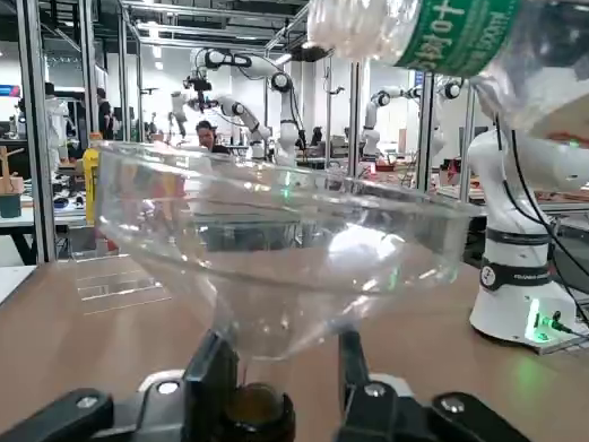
Straight-line range from the fingertips to the drink at 554,20: 0.180 meters.
The distance separating the funnel at 280,253 from the fingertips is 0.064 meters.
Measured from the fingertips, the dark bottle at 253,439 is 0.030 meters away.
